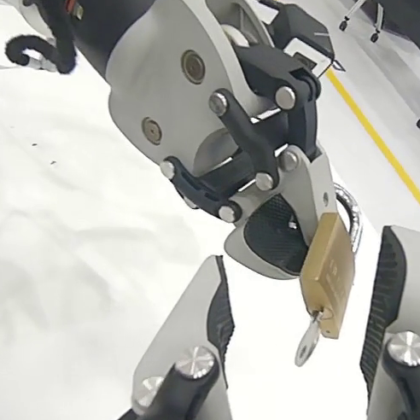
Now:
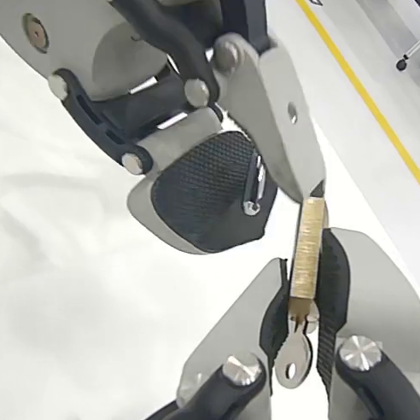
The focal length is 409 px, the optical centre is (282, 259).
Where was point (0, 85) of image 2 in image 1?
[76, 155]
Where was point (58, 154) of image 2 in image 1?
[123, 212]
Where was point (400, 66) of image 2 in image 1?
out of view
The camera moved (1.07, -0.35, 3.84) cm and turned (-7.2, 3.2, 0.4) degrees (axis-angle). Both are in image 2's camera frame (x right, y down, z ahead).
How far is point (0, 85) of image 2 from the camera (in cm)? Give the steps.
In image 1: (76, 155)
Lens distortion: too large to triangulate
Depth ≈ 30.8 cm
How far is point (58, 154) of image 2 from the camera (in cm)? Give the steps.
In image 1: (123, 212)
Lens distortion: too large to triangulate
Depth ≈ 30.9 cm
